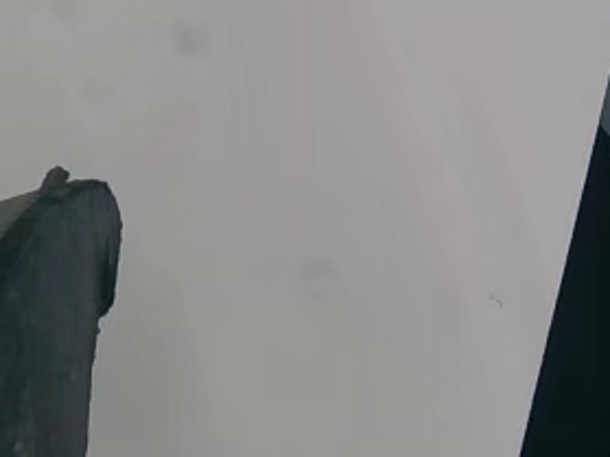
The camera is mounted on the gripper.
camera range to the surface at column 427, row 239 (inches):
8.6
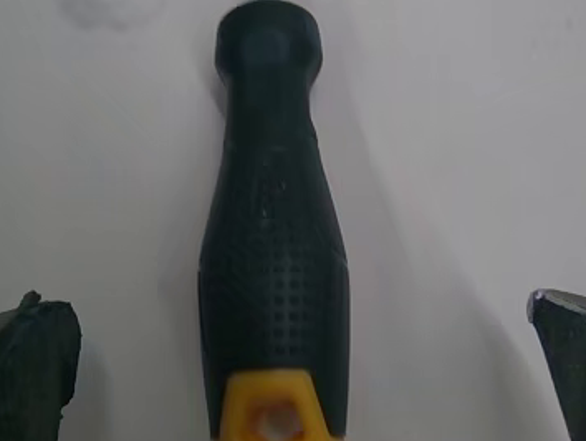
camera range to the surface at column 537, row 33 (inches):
5.3
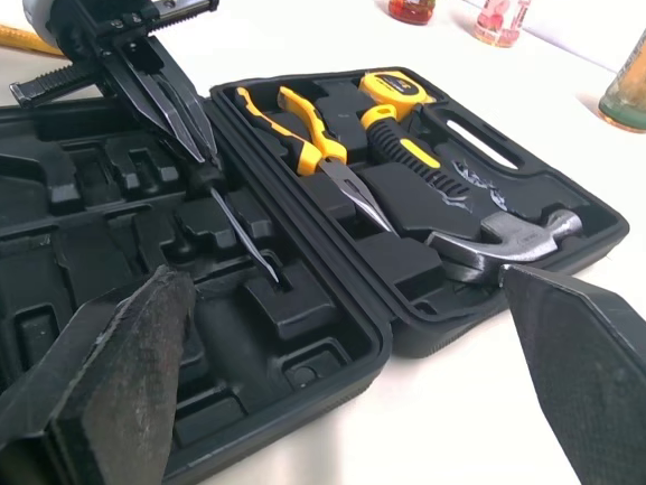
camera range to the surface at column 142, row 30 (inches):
9.3
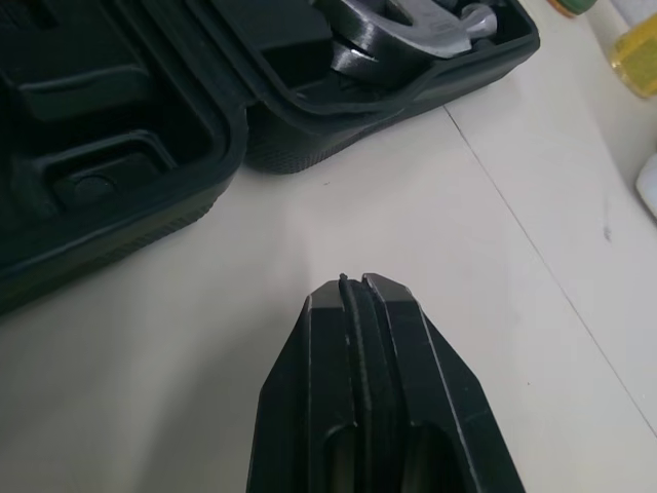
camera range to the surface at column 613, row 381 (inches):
7.1
